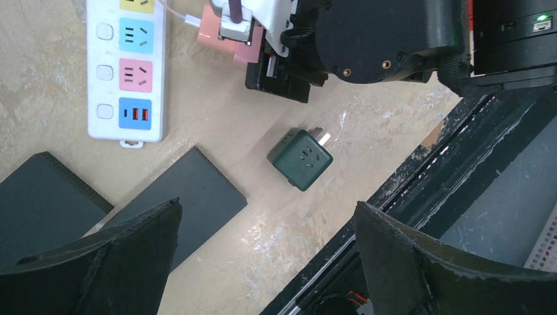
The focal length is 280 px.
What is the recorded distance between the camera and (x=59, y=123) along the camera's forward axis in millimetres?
329

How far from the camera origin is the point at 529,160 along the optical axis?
1.575ft

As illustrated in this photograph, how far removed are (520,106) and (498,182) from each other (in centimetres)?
12.8

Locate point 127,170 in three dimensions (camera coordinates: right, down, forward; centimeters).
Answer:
(-19.5, 1.4, 35.3)

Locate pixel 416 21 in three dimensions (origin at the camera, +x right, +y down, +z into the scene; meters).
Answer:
(0.063, -0.066, 0.133)

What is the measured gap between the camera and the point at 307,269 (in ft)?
1.412

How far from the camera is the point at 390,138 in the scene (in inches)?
16.53

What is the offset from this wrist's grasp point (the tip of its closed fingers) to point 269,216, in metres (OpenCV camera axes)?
(-0.011, 0.056, 0.254)

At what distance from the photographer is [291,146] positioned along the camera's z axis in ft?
1.102

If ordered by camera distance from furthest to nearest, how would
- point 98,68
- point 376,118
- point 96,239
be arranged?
point 376,118
point 98,68
point 96,239

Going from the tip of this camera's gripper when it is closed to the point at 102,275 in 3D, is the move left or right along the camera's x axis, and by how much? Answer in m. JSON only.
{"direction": "left", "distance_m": 0.043}

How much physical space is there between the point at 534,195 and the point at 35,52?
2.525 ft

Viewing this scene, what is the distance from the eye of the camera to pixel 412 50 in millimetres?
137

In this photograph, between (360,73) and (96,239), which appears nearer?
(96,239)

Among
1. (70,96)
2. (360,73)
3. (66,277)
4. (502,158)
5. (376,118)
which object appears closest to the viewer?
(66,277)

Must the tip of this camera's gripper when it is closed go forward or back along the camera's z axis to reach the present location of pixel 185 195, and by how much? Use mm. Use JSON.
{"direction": "forward", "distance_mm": 200}

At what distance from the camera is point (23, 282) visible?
0.055 m

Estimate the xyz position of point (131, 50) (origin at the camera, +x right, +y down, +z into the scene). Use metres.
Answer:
(-0.165, -0.119, 0.304)

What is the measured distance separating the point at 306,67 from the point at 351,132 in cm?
17.0

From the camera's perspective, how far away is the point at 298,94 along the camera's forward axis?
300mm

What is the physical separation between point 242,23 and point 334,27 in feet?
0.213

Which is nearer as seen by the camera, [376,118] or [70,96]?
[70,96]

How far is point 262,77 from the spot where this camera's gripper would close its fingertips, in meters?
0.133

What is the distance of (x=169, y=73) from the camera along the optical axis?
1.130ft

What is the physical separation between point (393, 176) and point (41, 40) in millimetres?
493

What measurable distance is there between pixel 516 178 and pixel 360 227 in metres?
0.503

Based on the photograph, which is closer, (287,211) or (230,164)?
(230,164)
